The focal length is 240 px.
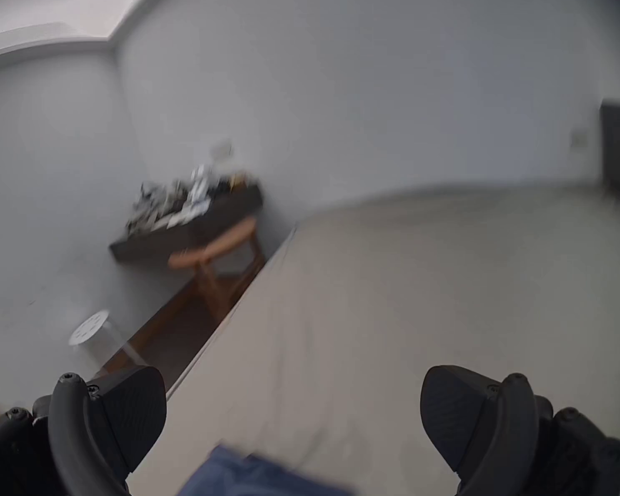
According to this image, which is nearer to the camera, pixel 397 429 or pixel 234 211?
pixel 397 429

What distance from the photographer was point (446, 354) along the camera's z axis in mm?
389

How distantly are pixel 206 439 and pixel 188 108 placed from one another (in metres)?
1.695

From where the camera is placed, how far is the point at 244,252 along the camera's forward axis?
1268 millimetres

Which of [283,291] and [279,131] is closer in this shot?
[283,291]

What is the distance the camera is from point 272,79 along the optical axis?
41.86 inches

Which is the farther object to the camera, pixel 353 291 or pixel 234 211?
pixel 234 211

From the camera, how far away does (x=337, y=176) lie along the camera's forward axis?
4.073 ft

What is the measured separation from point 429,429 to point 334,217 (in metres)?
1.169

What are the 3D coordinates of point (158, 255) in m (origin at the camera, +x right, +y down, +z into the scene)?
(-0.789, 0.034, 1.068)

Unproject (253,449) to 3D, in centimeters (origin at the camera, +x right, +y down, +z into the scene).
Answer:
(-9.0, 34.4, 29.8)

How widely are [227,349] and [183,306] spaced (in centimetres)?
150.8

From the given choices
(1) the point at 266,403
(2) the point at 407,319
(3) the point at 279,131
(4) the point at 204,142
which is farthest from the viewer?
(4) the point at 204,142

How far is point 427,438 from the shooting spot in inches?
10.19

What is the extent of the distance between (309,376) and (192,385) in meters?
0.279

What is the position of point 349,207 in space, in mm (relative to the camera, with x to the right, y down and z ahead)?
(219, -226, 1296)

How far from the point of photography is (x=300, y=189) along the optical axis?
1335mm

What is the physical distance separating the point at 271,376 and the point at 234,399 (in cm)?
9.5

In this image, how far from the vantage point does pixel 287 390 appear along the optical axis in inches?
16.06

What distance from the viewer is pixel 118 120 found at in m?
1.260

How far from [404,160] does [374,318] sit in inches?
35.28

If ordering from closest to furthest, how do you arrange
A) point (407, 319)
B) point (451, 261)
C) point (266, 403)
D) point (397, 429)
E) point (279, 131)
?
point (397, 429) → point (266, 403) → point (407, 319) → point (451, 261) → point (279, 131)

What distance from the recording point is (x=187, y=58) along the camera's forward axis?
1071 millimetres
